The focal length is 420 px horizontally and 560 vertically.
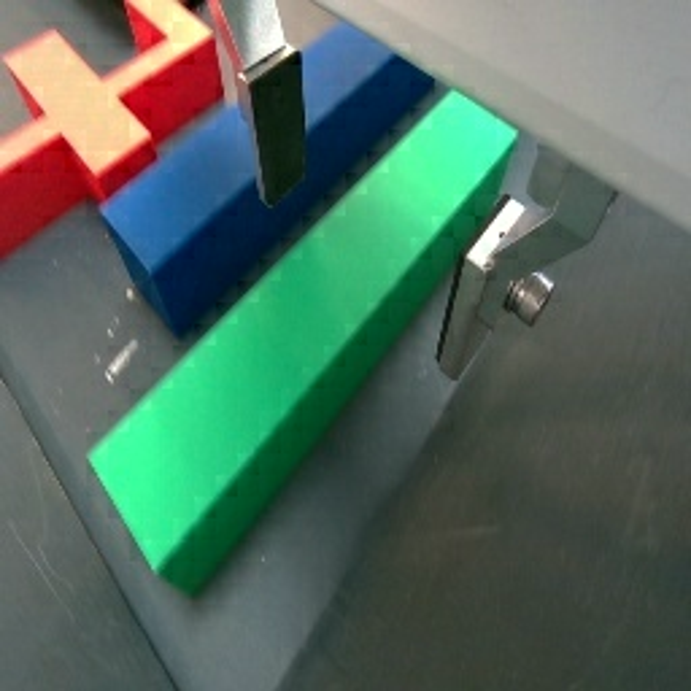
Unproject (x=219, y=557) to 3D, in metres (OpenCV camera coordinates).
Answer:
(-0.042, 0.057, 0.149)

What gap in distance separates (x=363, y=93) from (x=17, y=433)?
19.0 centimetres

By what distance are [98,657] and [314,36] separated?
11.52 inches

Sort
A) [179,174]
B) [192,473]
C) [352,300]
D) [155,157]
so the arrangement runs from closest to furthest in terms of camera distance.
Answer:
[192,473], [352,300], [179,174], [155,157]

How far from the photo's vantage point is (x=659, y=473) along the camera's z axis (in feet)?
0.324

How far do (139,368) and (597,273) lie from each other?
193 mm

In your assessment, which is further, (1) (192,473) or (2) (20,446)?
(2) (20,446)

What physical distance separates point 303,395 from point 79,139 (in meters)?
0.156

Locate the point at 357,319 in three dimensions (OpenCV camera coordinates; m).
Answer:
(0.007, -0.007, 0.153)

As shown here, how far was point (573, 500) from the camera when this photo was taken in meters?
0.108

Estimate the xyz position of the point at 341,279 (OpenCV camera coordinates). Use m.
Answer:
(0.001, -0.019, 0.160)

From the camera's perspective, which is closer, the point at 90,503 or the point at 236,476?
the point at 236,476

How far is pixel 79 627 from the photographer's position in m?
0.130

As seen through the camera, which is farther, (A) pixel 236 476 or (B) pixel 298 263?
(B) pixel 298 263

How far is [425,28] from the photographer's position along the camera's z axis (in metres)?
0.071

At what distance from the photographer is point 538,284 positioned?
114 millimetres

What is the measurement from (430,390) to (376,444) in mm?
31

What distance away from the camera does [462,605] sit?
109mm

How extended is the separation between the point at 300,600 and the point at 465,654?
0.066m

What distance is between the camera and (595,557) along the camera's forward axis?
3.77 inches

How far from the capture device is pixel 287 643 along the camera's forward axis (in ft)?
0.468

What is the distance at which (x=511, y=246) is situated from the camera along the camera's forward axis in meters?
0.104

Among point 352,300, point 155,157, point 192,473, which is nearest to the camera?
point 192,473
